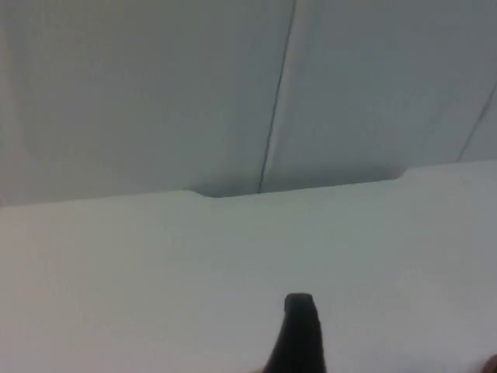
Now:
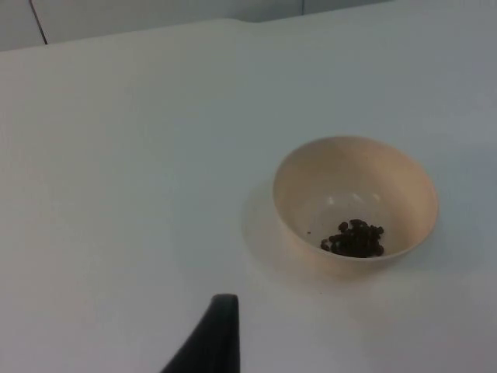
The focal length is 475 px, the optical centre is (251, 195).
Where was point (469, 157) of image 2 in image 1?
out of view
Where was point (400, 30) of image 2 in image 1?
[348, 219]
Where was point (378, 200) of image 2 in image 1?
out of view
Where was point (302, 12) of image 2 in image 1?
[259, 189]
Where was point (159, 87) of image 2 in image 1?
[109, 270]
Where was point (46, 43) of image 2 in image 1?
out of view
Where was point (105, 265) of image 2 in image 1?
out of view
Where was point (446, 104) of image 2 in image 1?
[390, 310]
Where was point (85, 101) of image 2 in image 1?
[28, 284]
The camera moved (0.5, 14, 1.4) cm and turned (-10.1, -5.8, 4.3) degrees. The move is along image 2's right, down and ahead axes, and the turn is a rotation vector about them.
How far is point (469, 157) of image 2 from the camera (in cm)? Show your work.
In image 1: out of view, so can't triangulate
Estimated depth ~ 55.0 cm
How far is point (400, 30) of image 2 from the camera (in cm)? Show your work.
In image 1: (348, 219)
Lens distortion: small
Without the rotation = (348, 219) rotated by (10.1, 5.8, -4.3) degrees = (399, 125)
Parallax in y = 125 - 30 = 95 px
Pixels from centre = 125 - 195 = -70 px
Depth = (focal length * move down - pixels from centre * move ahead) / parallax = (475 * 14 - (-70) * 1.4) / 95 = (6650 - (-98)) / 95 = 6748 / 95 = 71.0 cm
